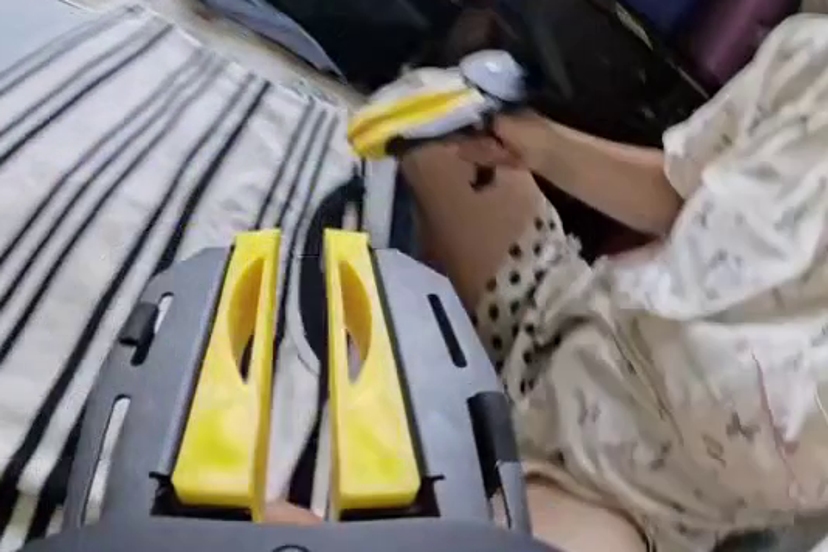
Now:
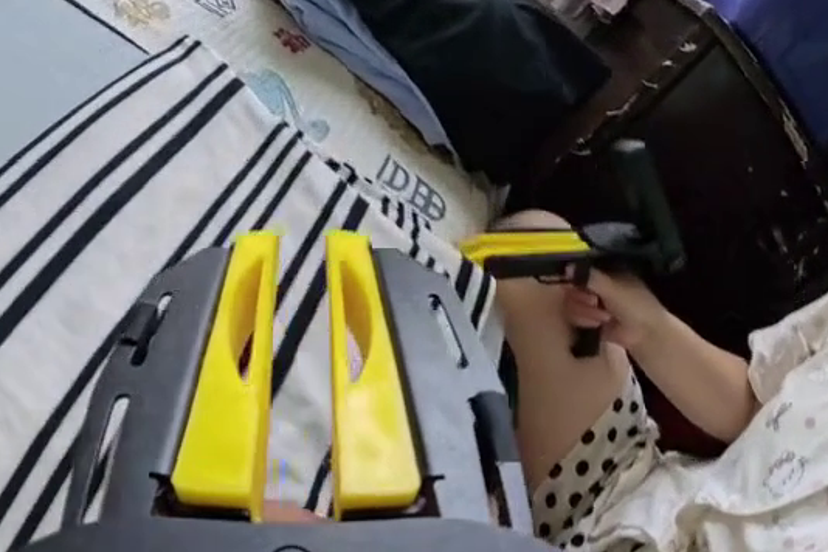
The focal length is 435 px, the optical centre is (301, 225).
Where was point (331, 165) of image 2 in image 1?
[242, 70]
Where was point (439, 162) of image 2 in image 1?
[328, 79]
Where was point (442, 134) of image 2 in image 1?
[329, 61]
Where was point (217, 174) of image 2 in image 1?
[162, 70]
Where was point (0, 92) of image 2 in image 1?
out of view
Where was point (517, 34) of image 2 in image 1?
out of view
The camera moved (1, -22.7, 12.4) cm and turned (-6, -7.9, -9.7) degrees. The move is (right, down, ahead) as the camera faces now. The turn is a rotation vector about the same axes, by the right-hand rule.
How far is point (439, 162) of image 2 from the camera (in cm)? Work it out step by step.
Match in image 1: (328, 79)
Lens distortion: small
Without the rotation = (328, 79) rotated by (6, 7.9, 9.7) degrees = (421, 35)
Disparity in y = 35 − 162 = -127 px
Pixels from centre = 35 − 225 = -190 px
Depth = (focal length × move down − pixels from centre × move ahead) ÷ disparity = (435 × (-22.7) − (-190) × 12.4) ÷ (-127) = (-9874.5 − (-2356)) ÷ (-127) = -7518.5 ÷ (-127) = 59.2 cm
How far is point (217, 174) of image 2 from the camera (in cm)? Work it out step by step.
Match in image 1: (162, 70)
Lens distortion: too large to triangulate
Depth by eye ≈ 38.7 cm
